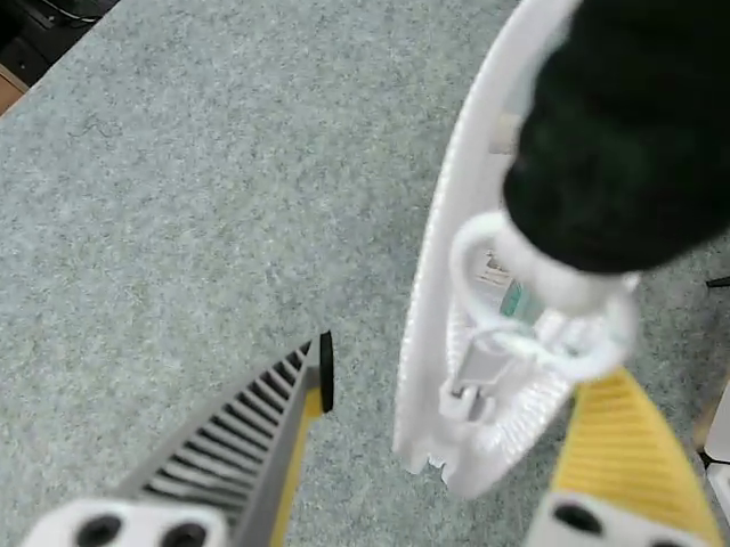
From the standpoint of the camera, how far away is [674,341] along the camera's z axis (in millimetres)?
290

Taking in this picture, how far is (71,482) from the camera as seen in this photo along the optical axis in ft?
1.054

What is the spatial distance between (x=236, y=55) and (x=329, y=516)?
351 millimetres

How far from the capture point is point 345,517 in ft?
0.942

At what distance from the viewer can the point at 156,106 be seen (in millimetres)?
416

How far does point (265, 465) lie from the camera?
88mm

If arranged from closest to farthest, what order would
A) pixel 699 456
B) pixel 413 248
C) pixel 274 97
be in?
pixel 699 456 → pixel 413 248 → pixel 274 97

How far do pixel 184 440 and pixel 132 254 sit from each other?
315mm

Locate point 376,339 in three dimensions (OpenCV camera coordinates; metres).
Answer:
(0.009, 0.040, 0.319)

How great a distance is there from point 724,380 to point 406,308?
17.8cm

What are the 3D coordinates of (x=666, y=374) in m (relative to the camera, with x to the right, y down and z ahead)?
(0.168, 0.055, 0.285)

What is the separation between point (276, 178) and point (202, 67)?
130mm

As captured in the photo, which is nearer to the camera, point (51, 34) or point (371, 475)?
point (371, 475)

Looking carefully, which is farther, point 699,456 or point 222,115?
point 222,115

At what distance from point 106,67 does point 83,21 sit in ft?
3.782

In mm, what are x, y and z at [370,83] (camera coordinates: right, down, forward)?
(6, -144, 389)

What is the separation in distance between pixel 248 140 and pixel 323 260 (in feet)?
0.389

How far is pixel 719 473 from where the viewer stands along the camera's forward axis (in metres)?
0.254

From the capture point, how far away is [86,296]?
0.366 m

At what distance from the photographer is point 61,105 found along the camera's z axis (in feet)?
1.423

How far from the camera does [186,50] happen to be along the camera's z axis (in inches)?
17.00

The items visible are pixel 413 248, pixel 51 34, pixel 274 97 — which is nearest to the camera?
pixel 413 248

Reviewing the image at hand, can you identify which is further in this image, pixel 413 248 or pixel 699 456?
pixel 413 248
